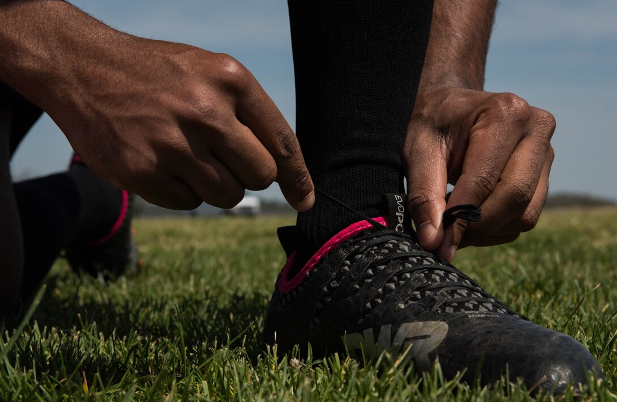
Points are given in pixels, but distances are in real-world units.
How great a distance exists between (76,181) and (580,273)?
254cm

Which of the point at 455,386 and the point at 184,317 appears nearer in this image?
the point at 455,386

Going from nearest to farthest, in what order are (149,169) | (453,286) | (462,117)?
(149,169)
(453,286)
(462,117)

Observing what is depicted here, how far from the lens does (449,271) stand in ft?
4.67

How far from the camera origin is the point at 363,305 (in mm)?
1384

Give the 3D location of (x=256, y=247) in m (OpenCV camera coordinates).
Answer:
(-0.42, 0.38, 4.72)

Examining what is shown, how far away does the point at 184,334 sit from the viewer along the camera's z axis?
175 cm

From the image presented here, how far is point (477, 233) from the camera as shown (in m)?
1.56

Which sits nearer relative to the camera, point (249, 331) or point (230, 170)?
point (230, 170)

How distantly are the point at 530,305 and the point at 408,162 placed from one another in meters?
0.79

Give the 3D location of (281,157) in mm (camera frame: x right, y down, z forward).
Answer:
(-57, -91, 1213)

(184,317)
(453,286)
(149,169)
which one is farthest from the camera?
(184,317)

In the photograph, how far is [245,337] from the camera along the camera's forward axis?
5.09 ft

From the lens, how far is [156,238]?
6.26 m

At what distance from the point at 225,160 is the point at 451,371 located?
0.64 meters

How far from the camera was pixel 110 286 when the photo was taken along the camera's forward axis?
2.80 metres

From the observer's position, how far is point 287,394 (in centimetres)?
108

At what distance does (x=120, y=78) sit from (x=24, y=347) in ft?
2.75

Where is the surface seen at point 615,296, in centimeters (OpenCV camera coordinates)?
(120, 37, 226)

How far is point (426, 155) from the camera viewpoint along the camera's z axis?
64.1 inches

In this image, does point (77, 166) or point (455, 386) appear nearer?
point (455, 386)

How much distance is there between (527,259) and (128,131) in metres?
2.98

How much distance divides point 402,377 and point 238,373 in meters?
0.36
